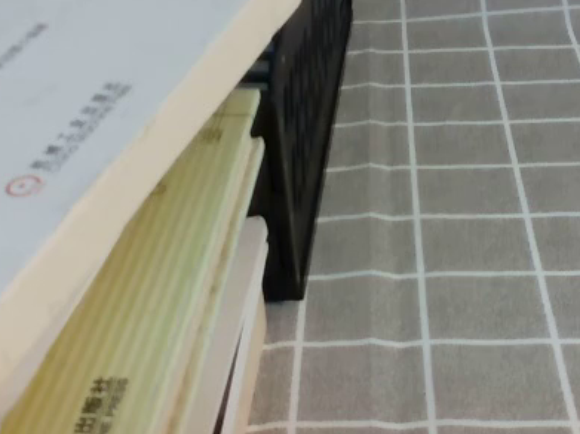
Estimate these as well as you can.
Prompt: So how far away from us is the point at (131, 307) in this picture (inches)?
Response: 8.4 in

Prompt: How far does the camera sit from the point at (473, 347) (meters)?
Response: 0.341 m

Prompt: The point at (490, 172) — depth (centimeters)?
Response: 43.0 cm

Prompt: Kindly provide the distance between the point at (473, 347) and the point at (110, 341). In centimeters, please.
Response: 17.7 cm

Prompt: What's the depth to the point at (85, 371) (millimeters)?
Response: 199 mm

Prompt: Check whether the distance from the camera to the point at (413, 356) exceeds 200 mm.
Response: yes

